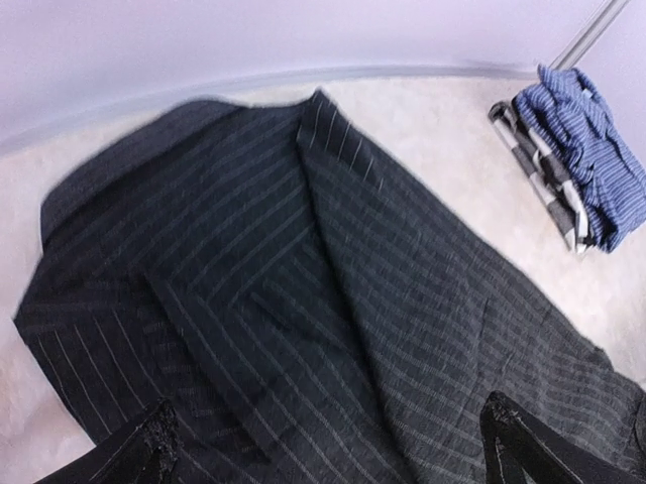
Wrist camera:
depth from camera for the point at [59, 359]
14.1 cm
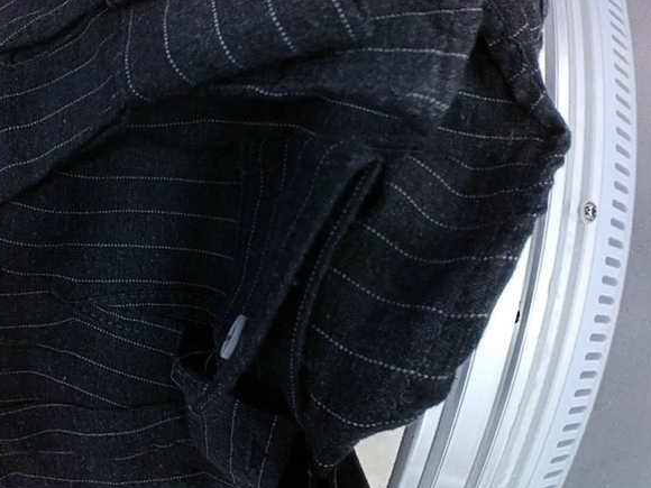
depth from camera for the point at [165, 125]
10.9 cm
